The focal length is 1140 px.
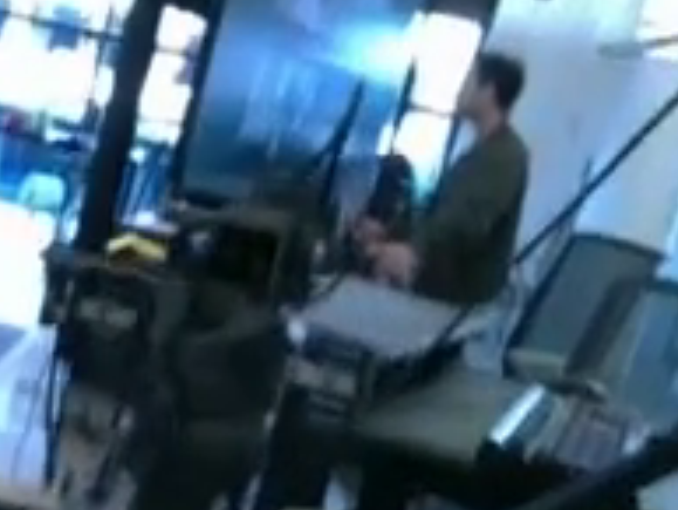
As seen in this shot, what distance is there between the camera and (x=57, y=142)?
509.7 cm

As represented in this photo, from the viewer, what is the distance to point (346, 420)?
1.25m

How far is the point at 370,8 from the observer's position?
1.78 m

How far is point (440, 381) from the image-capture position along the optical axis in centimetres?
162.7

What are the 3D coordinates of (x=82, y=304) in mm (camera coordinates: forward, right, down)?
(675, -154, 29)

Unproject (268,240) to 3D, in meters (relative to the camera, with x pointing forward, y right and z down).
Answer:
(0.690, -0.044, -0.008)

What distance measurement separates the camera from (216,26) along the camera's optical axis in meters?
1.24

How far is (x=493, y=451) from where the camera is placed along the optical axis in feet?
3.93

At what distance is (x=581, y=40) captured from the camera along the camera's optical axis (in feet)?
18.88

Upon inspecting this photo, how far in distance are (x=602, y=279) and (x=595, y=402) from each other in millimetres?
1620

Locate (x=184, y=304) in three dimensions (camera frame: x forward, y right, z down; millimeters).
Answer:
(672, -92, 29)

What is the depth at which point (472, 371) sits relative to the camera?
174.2 cm

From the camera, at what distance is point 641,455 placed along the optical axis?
829 mm
